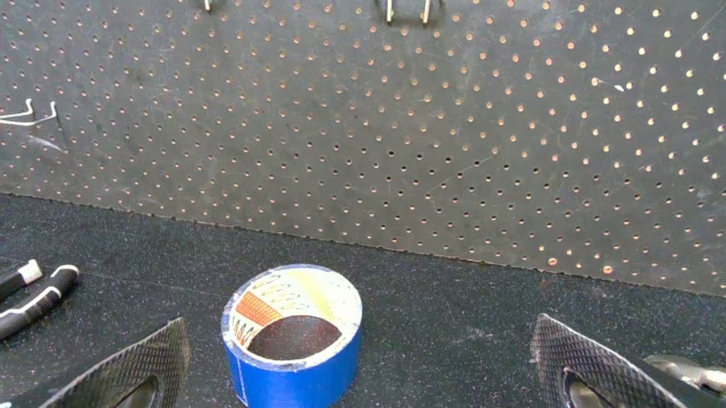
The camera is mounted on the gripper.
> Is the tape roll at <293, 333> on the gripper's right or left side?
Left.
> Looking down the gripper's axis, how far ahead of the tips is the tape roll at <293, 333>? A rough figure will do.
~0.13 meters.
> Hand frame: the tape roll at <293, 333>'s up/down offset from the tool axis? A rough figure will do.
0.15 meters down.
